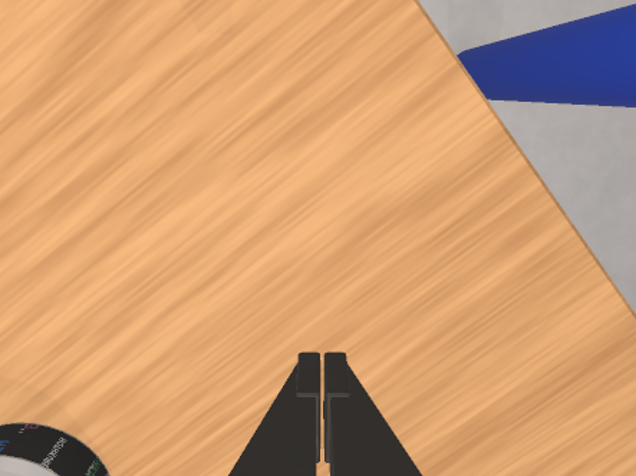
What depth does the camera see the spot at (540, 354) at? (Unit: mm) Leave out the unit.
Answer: 284
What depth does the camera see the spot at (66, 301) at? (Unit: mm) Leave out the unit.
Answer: 276
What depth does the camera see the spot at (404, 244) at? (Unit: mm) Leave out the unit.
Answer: 269
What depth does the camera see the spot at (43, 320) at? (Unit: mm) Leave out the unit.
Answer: 278
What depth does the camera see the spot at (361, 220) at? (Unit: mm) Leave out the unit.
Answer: 266
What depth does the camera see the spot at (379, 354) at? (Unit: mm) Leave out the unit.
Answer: 283
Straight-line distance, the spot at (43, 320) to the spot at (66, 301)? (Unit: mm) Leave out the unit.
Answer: 15
